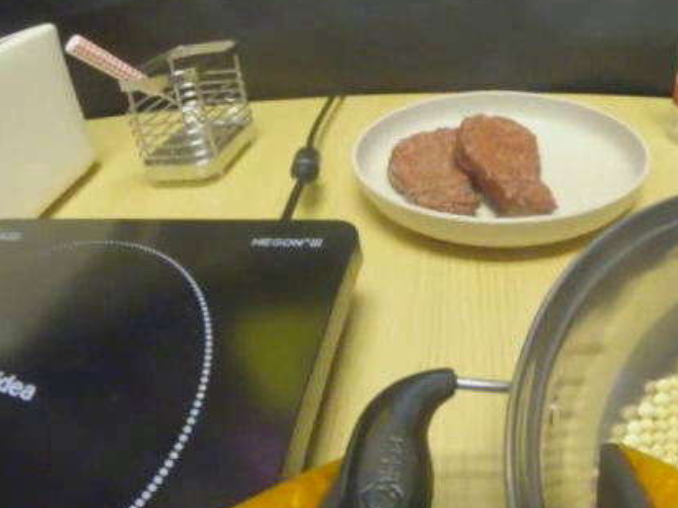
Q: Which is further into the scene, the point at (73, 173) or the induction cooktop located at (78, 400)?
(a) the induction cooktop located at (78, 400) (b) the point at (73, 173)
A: (b) the point at (73, 173)
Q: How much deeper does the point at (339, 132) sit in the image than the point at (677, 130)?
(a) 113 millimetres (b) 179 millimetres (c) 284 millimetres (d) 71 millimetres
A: (a) 113 millimetres
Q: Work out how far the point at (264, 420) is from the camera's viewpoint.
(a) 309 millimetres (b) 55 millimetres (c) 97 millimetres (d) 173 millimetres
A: (d) 173 millimetres
